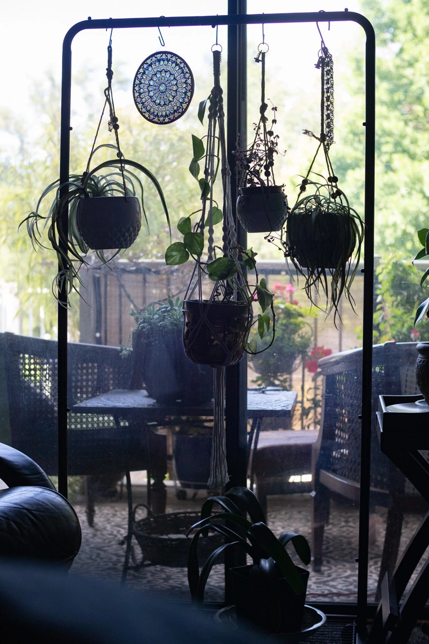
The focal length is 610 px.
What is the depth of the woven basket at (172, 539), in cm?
217.2
